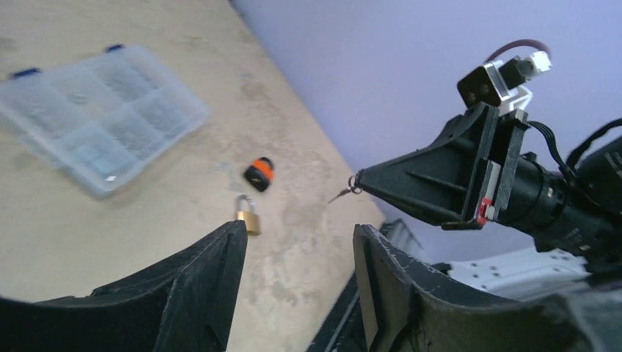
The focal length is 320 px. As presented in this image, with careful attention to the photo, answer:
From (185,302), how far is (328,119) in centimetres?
77.5

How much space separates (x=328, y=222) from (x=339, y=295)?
138mm

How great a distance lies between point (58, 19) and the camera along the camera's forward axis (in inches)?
16.54

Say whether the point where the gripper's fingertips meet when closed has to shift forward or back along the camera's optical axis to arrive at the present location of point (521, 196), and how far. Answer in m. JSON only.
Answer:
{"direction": "forward", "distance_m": 0.096}

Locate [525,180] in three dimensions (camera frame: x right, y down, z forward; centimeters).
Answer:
(16.4, 0.2, 24.4)

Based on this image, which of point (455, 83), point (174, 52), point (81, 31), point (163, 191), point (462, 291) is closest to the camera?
point (462, 291)

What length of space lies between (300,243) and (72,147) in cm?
33.9

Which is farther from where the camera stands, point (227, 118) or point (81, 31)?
point (227, 118)

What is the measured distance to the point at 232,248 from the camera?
0.402ft

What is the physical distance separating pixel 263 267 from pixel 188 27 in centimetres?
48.6

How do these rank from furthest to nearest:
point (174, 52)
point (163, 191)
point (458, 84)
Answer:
point (174, 52) > point (163, 191) > point (458, 84)

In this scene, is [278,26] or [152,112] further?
[278,26]

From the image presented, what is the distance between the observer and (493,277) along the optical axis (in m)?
0.478

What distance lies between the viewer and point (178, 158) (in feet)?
1.456

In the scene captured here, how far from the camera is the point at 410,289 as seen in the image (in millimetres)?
73

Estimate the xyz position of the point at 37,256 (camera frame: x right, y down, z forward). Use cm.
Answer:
(-25.3, 7.0, 28.3)

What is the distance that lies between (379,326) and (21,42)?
1.653 feet

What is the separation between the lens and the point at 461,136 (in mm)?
249

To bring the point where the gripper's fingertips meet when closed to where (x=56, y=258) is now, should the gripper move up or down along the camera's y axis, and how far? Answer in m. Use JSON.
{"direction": "down", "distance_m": 0.050}

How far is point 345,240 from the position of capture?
2.044 feet

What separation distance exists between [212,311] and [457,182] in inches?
8.22

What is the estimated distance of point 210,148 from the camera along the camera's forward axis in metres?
0.496

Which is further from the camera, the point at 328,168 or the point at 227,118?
the point at 328,168

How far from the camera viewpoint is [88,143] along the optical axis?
1.067 feet

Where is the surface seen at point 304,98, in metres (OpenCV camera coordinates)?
(-0.032, -0.214, 0.841)

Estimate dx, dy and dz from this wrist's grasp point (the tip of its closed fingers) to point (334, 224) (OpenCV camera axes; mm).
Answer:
(45, 65, 478)

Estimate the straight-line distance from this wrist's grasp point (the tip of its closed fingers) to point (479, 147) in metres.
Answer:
0.170
